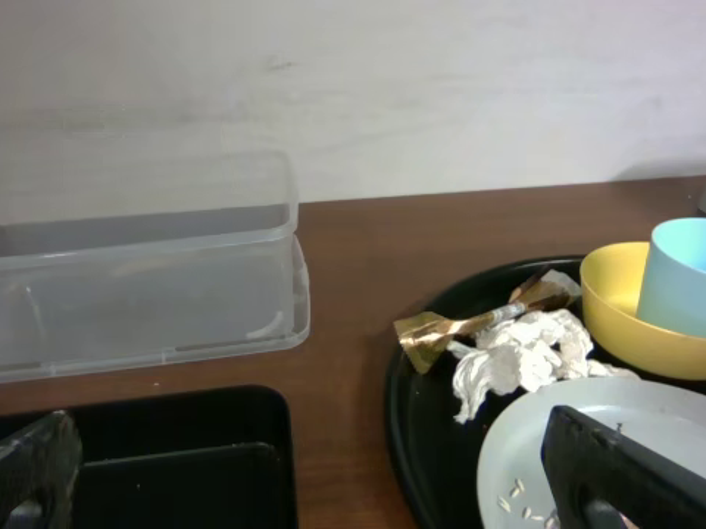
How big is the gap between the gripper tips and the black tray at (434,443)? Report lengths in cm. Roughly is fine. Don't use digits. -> Twenty-two centimetres.
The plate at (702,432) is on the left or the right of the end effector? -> Right.
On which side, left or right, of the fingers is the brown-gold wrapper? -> Right.
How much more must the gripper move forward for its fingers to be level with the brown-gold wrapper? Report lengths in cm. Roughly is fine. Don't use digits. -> Twenty-six centimetres.
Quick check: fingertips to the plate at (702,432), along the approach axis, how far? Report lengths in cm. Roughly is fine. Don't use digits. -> Thirteen centimetres.
